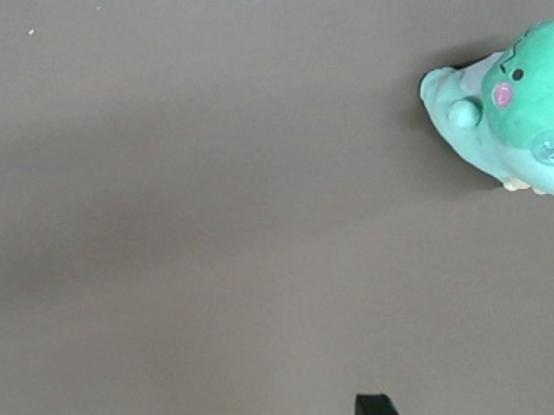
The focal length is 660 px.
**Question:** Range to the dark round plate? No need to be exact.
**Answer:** I can't spot any dark round plate.

**Question:** What depth would a depth sensor at the camera report for the spot at pixel (29, 370)? No need to be exact.
**Answer:** about 646 mm

